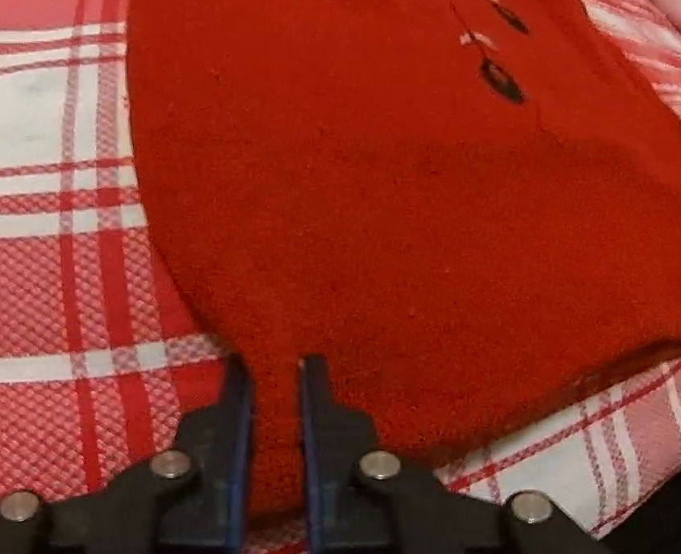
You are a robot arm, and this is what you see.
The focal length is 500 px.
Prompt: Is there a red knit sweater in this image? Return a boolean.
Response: True

